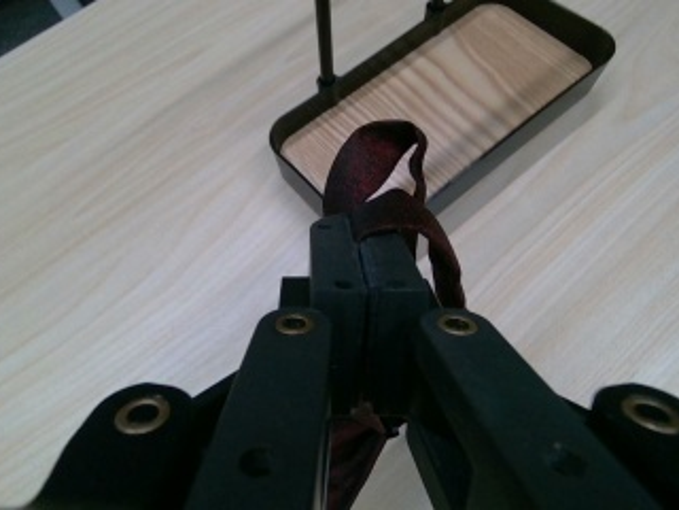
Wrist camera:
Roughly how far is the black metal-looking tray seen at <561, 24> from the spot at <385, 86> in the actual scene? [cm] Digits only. 11.9
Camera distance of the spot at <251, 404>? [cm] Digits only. 5.9
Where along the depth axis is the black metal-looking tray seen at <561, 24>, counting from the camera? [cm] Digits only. 30.2
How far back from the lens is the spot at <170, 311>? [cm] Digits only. 25.8
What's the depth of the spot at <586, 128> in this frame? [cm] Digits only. 29.2
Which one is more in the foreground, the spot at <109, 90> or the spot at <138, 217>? spot at <138, 217>
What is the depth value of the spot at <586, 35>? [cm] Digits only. 29.3
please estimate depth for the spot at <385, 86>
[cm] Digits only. 30.3
